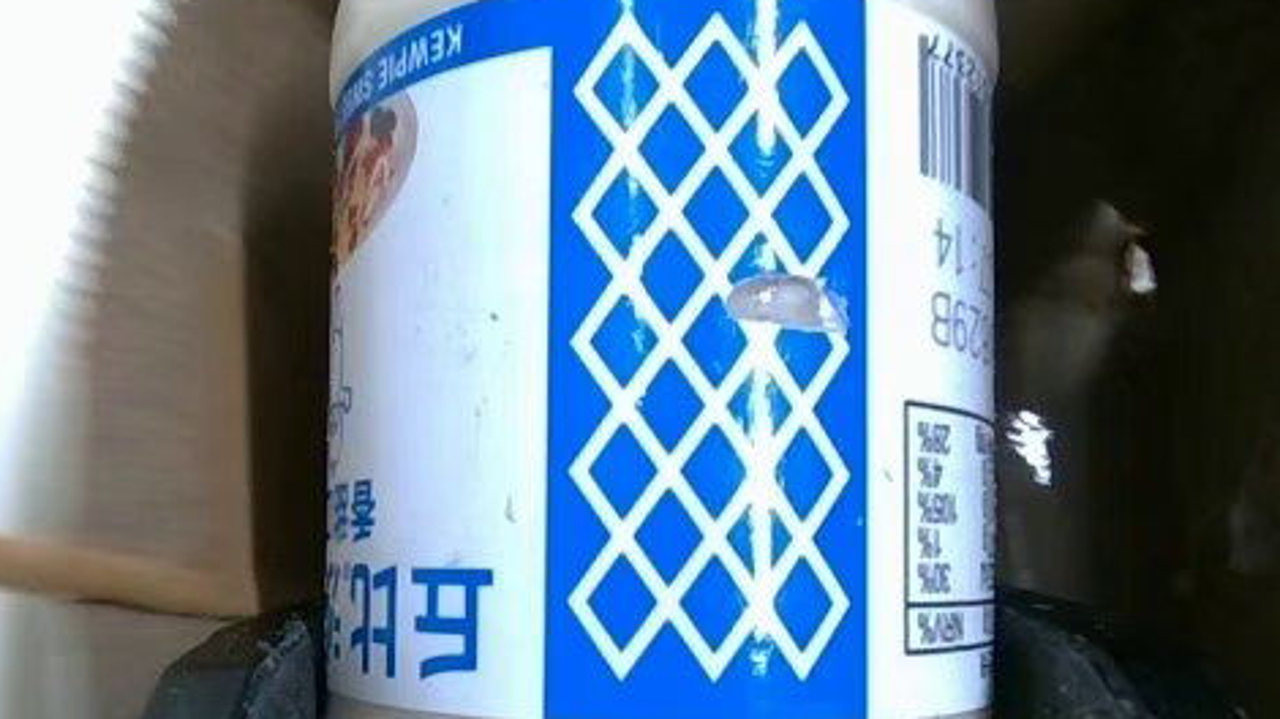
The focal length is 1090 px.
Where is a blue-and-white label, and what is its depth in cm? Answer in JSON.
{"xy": [630, 499], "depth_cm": 7.1}
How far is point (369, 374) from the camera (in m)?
0.082
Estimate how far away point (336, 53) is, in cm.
9.2
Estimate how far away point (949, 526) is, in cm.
7.6
